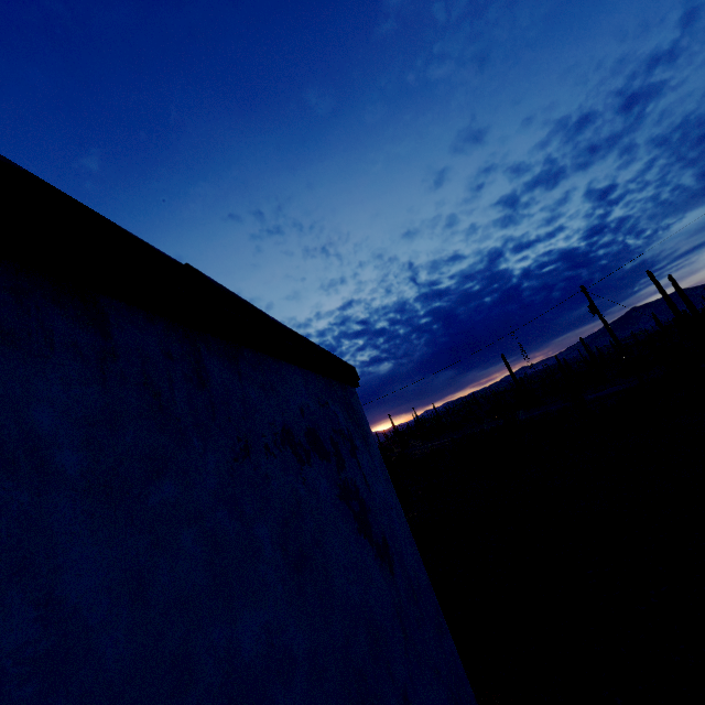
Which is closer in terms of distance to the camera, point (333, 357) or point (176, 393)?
point (176, 393)

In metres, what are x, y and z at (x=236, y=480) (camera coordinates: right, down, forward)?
(-0.47, 0.52, 1.43)

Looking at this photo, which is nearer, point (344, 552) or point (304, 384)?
point (344, 552)

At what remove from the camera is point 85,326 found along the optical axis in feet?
3.48

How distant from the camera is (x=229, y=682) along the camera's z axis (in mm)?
1012

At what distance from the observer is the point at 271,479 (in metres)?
1.68

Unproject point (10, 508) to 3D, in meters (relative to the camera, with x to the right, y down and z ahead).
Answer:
(-0.69, 0.31, 0.71)

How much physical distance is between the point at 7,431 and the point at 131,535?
388 millimetres

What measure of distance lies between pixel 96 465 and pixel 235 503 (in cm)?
58

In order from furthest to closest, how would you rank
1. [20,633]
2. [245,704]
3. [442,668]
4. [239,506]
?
[442,668]
[239,506]
[245,704]
[20,633]

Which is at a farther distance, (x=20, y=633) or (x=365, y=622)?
(x=365, y=622)

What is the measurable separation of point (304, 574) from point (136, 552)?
3.00 feet

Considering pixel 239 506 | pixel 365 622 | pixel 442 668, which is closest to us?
pixel 239 506

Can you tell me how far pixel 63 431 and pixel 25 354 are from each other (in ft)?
0.69

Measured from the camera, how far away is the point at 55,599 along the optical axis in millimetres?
717

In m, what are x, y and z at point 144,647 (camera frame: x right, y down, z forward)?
(-0.49, 0.70, 0.84)

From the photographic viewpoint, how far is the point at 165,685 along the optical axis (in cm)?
85

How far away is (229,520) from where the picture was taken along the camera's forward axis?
50.9 inches

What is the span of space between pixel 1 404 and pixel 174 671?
2.50 feet

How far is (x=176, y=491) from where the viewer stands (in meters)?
1.12

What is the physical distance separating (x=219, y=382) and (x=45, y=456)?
82cm

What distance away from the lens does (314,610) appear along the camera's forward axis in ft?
5.11

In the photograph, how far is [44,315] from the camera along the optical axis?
95 centimetres
